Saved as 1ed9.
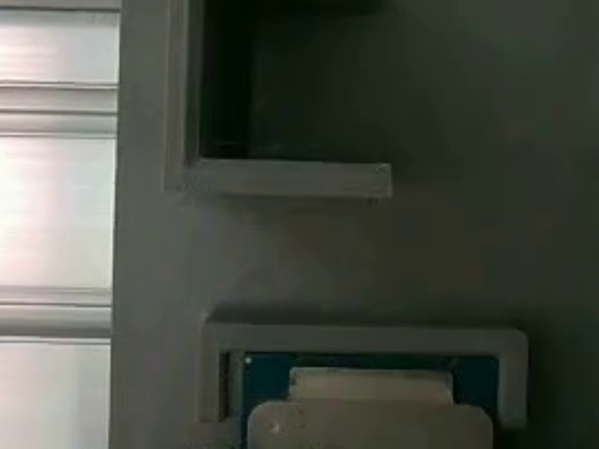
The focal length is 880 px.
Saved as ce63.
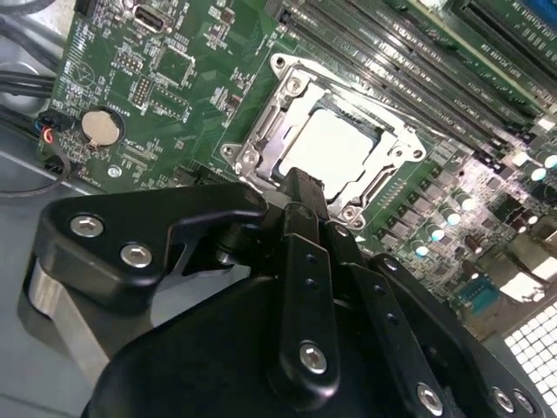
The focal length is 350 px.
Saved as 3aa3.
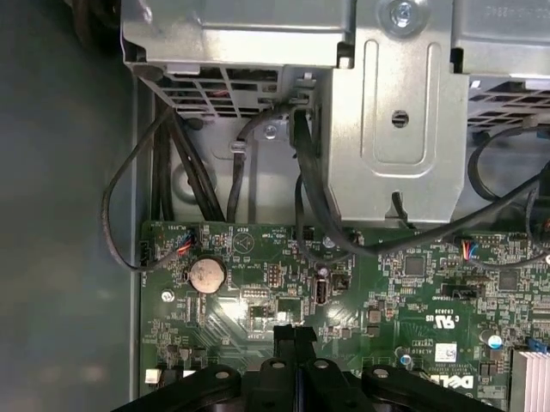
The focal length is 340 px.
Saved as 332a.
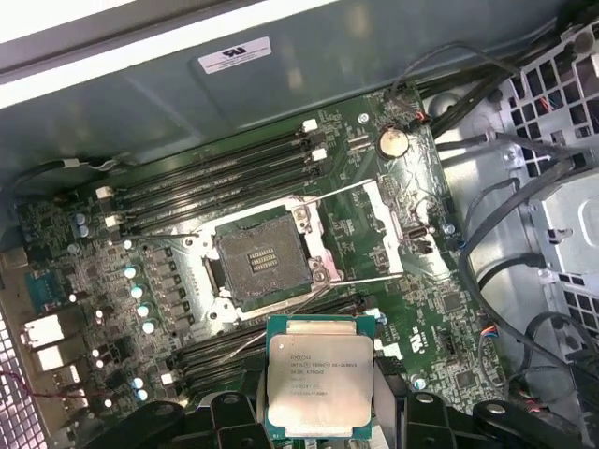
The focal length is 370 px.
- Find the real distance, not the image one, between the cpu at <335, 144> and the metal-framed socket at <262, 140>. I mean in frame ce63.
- 4.0 cm
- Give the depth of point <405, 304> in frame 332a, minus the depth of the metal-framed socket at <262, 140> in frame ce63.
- 8.0 cm
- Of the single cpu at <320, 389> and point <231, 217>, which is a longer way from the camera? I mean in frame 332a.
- point <231, 217>
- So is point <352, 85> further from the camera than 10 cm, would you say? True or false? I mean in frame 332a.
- true
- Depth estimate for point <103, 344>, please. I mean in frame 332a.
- 27.0 cm
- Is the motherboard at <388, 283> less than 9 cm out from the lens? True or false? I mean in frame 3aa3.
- false
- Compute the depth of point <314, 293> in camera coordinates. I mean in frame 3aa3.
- 20.2 cm
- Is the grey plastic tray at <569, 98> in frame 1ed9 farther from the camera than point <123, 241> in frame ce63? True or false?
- true
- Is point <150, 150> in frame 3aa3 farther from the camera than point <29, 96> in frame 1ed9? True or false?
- true
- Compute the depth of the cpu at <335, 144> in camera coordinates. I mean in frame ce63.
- 19.0 cm
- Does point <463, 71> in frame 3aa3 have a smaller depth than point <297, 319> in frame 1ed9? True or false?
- true
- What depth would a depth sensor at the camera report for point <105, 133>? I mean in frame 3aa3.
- 15.7 cm
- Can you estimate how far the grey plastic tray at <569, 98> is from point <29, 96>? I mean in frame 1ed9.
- 10.4 cm
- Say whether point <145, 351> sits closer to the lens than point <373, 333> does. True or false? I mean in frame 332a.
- false
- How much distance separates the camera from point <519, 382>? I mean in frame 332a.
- 27.8 cm
